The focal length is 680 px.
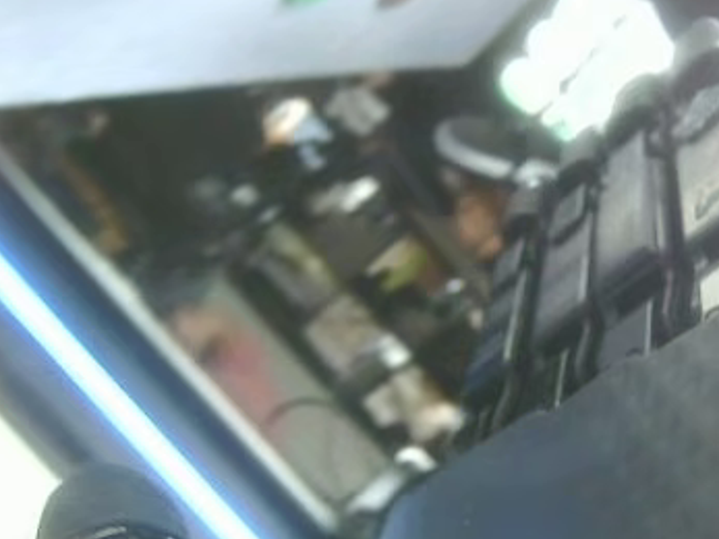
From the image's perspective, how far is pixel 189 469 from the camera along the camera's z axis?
0.50 meters

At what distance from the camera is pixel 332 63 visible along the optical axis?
0.57 metres

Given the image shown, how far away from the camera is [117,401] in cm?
50.2

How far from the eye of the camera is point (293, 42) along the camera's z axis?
1.657 ft

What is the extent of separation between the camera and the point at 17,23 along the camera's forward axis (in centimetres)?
33.5

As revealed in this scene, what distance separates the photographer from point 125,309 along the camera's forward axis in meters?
0.53

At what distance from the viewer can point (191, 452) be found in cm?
50.6

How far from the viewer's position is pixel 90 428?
48.8 cm
